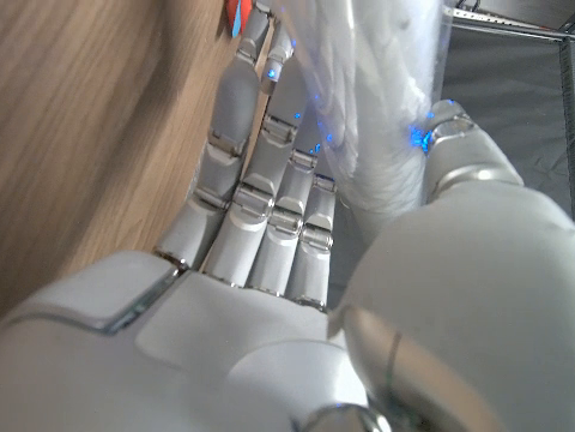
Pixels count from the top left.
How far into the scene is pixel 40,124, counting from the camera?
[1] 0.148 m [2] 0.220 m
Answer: 1
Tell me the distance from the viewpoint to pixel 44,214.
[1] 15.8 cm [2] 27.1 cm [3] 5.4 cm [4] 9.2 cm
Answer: 1
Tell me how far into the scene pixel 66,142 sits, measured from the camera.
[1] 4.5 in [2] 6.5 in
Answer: 2
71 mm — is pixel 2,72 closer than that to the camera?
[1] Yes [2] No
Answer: 2
